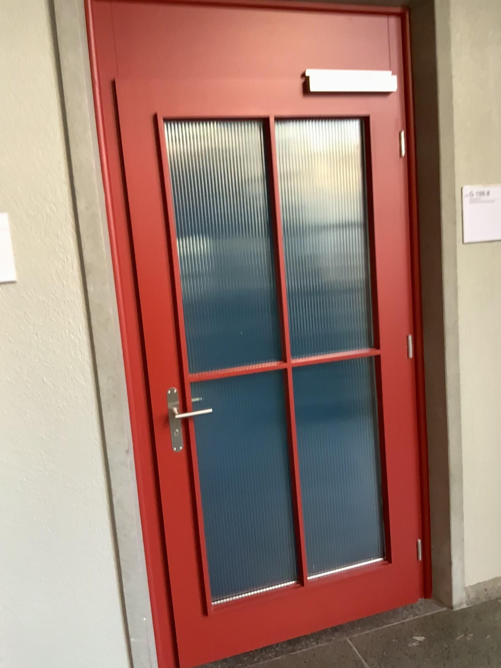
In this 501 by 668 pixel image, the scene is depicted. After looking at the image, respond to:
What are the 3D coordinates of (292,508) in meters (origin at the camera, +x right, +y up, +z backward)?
(0.16, -0.68, -2.15)

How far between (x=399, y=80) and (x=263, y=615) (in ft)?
6.92

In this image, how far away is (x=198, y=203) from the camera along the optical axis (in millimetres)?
2857

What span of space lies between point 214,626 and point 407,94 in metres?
2.14

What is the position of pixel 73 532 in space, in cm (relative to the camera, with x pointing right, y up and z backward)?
(-59, -66, -185)

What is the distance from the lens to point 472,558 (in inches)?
93.7

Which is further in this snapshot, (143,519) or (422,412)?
(422,412)

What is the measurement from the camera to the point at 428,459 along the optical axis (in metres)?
2.31

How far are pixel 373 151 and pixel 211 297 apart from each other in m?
0.82

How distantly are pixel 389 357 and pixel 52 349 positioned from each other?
125cm

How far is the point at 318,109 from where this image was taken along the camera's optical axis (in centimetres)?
201

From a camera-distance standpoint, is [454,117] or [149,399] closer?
[149,399]

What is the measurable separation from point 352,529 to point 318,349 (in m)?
0.75

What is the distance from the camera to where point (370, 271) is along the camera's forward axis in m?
2.12

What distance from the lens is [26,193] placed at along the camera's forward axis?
1.70 meters

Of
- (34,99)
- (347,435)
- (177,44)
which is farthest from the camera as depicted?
(347,435)

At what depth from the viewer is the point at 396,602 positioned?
236 cm

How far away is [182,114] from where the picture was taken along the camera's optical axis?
1.85 metres

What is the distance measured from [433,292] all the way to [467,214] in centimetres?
33

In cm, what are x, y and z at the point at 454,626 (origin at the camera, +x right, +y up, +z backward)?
(80, -117, -223)

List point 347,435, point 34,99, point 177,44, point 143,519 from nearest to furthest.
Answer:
point 34,99, point 177,44, point 143,519, point 347,435

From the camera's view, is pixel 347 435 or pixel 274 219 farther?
pixel 347 435

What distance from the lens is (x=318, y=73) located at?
201 cm
